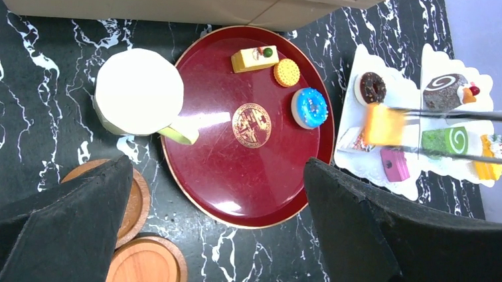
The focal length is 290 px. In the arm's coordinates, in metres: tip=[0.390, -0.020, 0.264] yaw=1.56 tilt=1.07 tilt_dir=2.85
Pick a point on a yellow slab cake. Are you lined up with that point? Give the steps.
Yellow slab cake: at (258, 58)
Where the gripper would land if it went straight down: (132, 161)
Gap right in the picture ≈ 0.167 m
Gap up in the picture ≈ 0.152 m
Picture right, in the arm's axes = (cos(yaw), sin(yaw)) = (cos(1.56), sin(1.56)) = (0.011, 1.000)
Picture up, in the arm's axes = (-sin(yaw), cos(yaw)) = (-1.000, 0.011)
Move = gap right × picture right + gap up × picture up = 0.167 × (0.011, 1.000) + 0.152 × (-1.000, 0.011) = (-0.150, 0.169) m
Goal = tip + move = (0.390, -0.020) + (-0.150, 0.169) = (0.240, 0.149) m
Distance to move = √((-0.150)² + 0.169²) = 0.226 m
Lined up (within 0.02 m)? 0.226 ≥ 0.02, so no
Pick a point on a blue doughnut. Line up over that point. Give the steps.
Blue doughnut: at (309, 107)
Where the gripper would land if it went straight down: (132, 161)
Gap right in the picture ≈ 0.269 m
Gap up in the picture ≈ 0.087 m
Picture right, in the arm's axes = (cos(yaw), sin(yaw)) = (cos(1.56), sin(1.56)) = (0.011, 1.000)
Picture up, in the arm's axes = (-sin(yaw), cos(yaw)) = (-1.000, 0.011)
Move = gap right × picture right + gap up × picture up = 0.269 × (0.011, 1.000) + 0.087 × (-1.000, 0.011) = (-0.084, 0.270) m
Goal = tip + move = (0.390, -0.020) + (-0.084, 0.270) = (0.306, 0.250) m
Distance to move = √((-0.084)² + 0.270²) = 0.283 m
Lined up before moving (within 0.02 m)? 0.283 ≥ 0.02, so no
